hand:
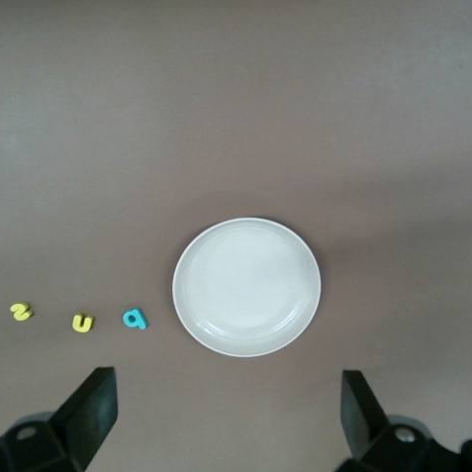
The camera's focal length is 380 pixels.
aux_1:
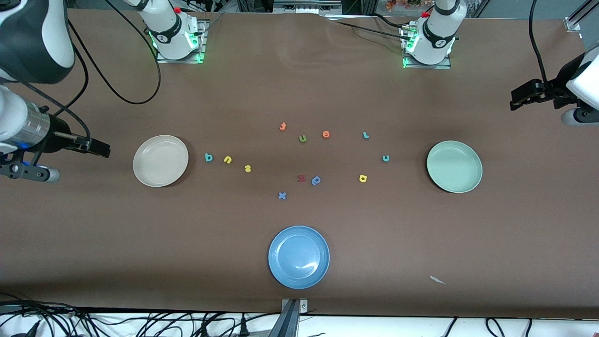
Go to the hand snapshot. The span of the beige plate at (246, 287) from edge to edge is 20.0 centimetres.
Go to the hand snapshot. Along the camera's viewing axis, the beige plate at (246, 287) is 53.5 centimetres out.
